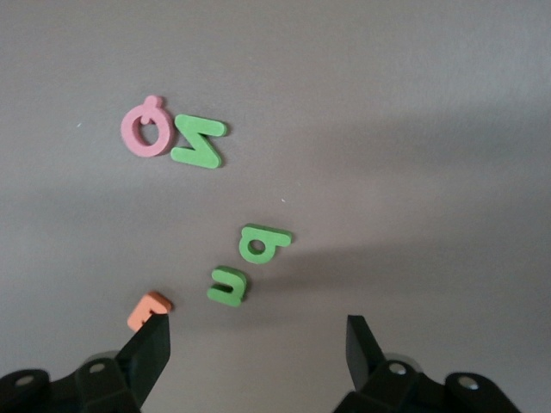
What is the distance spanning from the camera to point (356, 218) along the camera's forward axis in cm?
21.7

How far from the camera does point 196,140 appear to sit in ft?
0.682

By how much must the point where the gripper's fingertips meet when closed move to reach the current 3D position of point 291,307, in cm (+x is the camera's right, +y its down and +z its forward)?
(2.0, 0.6, 7.1)

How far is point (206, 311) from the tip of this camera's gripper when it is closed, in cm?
9.0

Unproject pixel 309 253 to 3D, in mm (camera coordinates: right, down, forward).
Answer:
(21, 29, 225)

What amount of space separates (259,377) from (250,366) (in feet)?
0.038

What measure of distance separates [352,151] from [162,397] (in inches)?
9.36

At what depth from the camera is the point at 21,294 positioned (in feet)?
0.840

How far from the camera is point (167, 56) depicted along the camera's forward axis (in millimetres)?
207

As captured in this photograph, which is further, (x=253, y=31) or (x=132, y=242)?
(x=132, y=242)

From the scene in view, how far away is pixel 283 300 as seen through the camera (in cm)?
23.4

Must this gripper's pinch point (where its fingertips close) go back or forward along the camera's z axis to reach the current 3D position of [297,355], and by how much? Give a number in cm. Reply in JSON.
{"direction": "forward", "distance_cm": 7.9}

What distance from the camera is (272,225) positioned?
0.223m

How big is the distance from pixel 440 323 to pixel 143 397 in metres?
0.191

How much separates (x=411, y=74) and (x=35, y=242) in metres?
0.282

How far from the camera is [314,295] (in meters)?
0.231

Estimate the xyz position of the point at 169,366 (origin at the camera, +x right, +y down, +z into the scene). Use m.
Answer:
(-0.084, 0.121, 0.256)

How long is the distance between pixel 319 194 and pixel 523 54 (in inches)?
5.49

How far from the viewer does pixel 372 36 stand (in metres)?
0.193

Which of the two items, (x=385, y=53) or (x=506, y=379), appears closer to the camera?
(x=385, y=53)

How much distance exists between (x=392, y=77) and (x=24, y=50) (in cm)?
23.5

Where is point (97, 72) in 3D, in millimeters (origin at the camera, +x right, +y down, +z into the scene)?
(-117, -89, 214)

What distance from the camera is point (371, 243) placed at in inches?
8.63

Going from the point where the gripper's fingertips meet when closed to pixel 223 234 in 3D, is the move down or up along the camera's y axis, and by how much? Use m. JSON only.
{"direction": "up", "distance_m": 0.046}

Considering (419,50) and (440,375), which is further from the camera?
(440,375)
